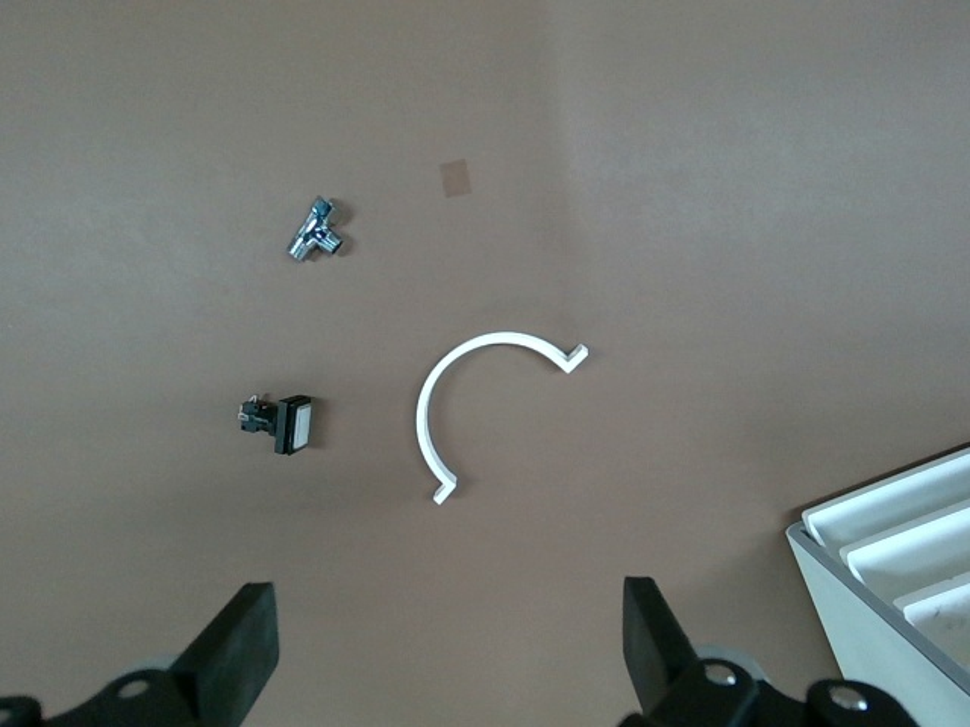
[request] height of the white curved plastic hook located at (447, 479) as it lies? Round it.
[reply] roughly 2 centimetres
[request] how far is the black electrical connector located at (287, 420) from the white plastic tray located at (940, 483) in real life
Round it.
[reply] roughly 60 centimetres
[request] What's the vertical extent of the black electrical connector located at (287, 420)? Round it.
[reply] roughly 3 centimetres
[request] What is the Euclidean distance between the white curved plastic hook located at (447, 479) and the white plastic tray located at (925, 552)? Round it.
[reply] roughly 41 centimetres
